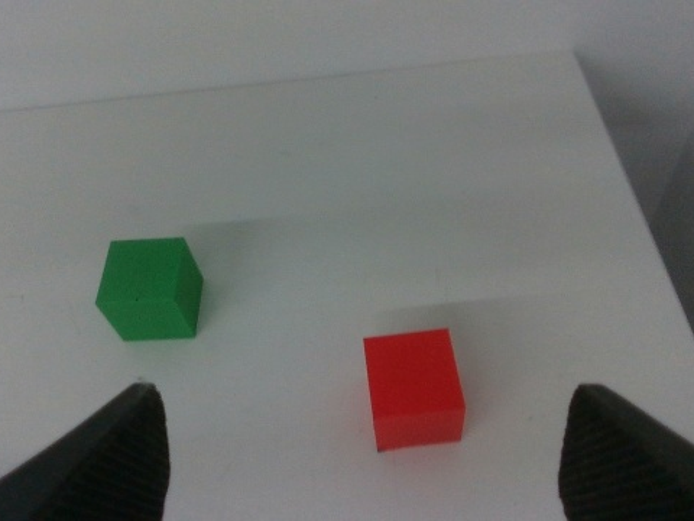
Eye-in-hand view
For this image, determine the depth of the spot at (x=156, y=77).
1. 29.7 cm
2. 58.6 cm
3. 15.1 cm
2
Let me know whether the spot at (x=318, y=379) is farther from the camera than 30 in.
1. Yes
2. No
2
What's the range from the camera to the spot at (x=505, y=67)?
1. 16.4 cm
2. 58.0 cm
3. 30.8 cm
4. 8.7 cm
2
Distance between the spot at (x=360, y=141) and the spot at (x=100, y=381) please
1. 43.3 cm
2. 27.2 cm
2
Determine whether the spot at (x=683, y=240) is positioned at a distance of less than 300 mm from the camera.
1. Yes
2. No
2
